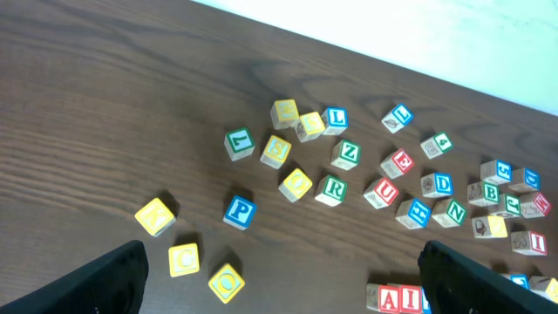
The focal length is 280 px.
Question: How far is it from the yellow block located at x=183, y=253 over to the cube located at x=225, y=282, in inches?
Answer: 2.2 inches

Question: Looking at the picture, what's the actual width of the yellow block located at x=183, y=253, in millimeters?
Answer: 29 millimeters

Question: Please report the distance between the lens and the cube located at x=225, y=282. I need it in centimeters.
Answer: 30.8 centimeters

